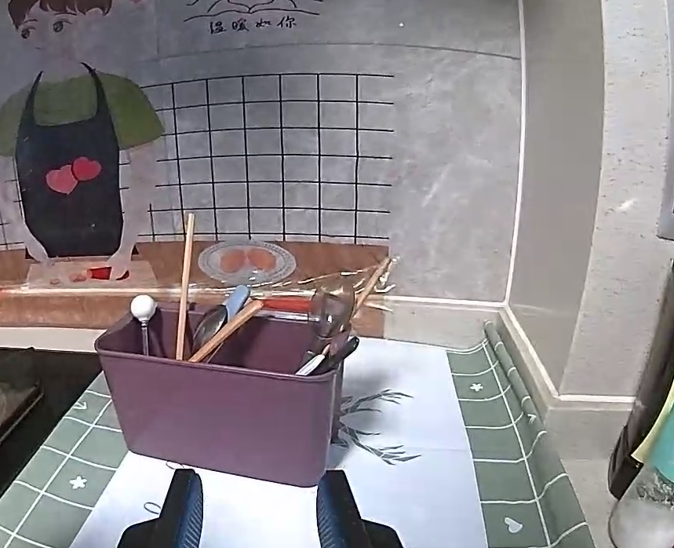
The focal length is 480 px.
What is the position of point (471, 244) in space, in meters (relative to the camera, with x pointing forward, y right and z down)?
(0.548, 0.157, -0.037)

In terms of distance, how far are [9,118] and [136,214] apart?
0.24 meters

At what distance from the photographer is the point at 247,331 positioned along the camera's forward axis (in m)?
0.39

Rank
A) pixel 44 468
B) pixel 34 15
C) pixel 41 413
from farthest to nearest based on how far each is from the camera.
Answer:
pixel 34 15, pixel 41 413, pixel 44 468

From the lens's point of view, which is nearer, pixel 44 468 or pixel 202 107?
pixel 44 468

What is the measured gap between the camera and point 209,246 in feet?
1.86

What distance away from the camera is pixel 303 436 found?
32.9 centimetres

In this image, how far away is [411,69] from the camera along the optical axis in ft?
1.60

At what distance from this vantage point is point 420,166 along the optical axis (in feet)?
1.72

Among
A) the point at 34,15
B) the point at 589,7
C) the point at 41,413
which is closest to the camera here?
the point at 589,7

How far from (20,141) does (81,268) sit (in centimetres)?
20.0

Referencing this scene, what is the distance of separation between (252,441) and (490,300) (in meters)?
0.35

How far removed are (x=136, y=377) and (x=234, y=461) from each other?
0.332 feet

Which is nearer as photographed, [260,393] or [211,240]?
[260,393]

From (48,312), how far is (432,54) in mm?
598

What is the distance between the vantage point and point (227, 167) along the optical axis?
53.4 cm

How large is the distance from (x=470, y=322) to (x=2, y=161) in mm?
647

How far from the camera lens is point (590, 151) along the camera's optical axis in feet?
1.10

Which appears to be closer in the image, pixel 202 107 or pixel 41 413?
pixel 41 413

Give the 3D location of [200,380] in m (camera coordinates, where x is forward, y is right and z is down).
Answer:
(0.324, -0.096, 0.074)

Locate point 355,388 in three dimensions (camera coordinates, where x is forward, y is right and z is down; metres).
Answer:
(0.484, 0.020, 0.115)

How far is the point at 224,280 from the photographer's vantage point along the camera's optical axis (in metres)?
0.58

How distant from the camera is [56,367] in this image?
0.49m
